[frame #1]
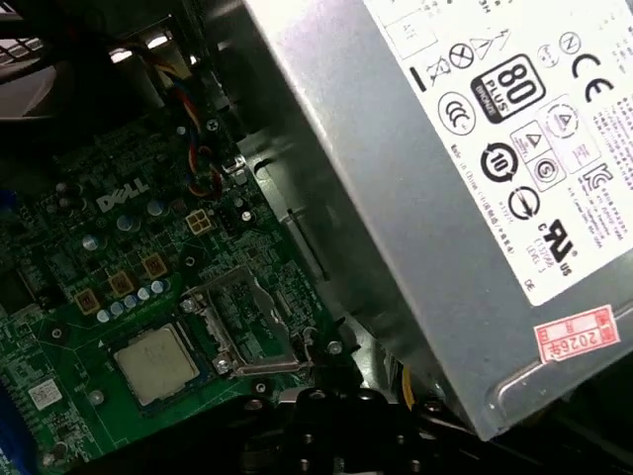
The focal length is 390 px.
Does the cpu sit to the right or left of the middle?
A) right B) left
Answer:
B) left
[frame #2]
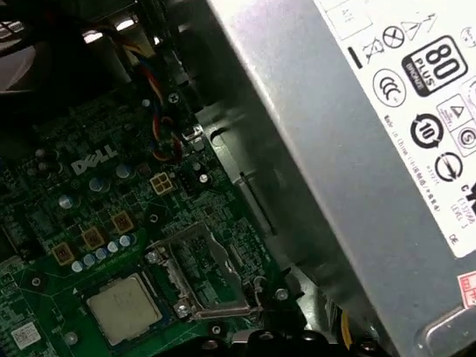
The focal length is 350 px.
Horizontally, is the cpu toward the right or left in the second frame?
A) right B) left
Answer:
B) left
